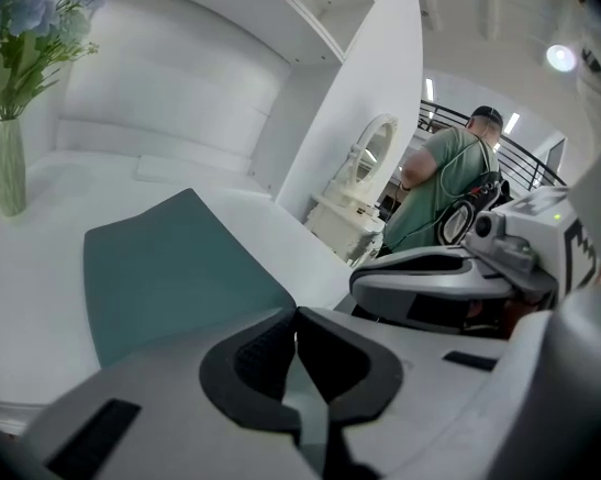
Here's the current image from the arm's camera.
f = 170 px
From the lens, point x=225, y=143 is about five hundred twenty-six millimetres away.
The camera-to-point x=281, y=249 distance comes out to three hundred thirty-three millimetres.
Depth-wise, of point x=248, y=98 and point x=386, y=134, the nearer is point x=248, y=98.
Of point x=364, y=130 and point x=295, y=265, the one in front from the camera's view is point x=295, y=265.
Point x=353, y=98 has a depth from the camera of seven hundred forty-seven millimetres.
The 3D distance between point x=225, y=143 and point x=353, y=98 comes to seven hundred eighty-one millimetres.
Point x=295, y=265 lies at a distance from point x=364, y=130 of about one thousand one hundred eighty-three millimetres.
